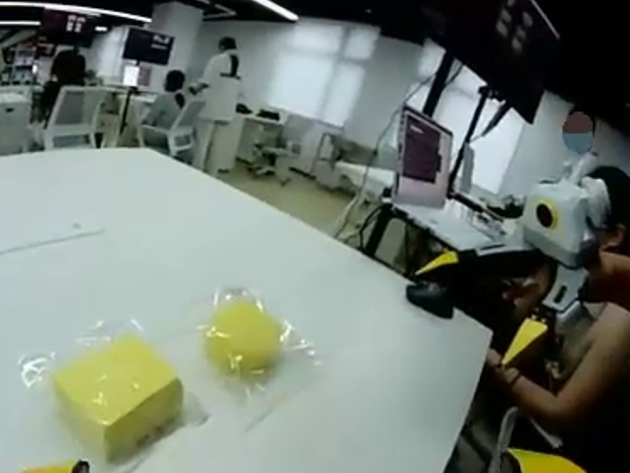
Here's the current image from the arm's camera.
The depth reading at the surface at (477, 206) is 1.5 meters.
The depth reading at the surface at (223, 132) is 3.7 meters.
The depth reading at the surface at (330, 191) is 4.9 meters.
